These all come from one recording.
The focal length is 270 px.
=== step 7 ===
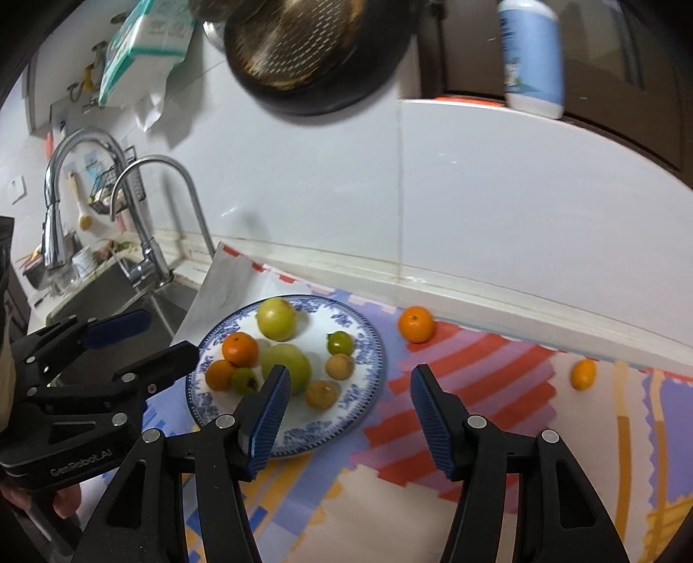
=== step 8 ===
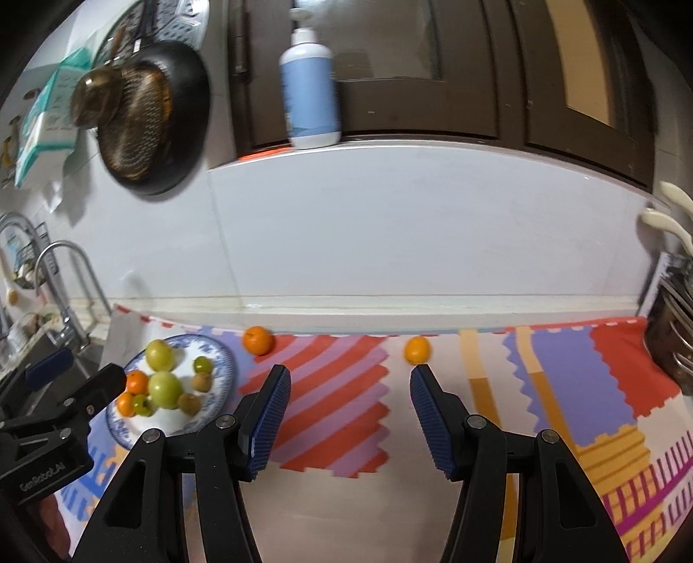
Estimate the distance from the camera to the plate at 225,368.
Approximately 32 cm
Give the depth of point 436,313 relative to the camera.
Approximately 34 cm
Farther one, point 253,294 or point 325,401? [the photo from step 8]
Point 253,294
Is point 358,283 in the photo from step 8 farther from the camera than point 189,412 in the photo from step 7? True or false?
True
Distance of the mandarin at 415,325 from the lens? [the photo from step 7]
Approximately 28 cm
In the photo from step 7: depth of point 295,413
Approximately 23 cm
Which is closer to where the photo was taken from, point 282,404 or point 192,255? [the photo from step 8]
Point 282,404
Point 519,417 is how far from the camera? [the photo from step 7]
Approximately 20 cm
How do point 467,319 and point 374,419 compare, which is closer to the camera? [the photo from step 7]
Point 374,419
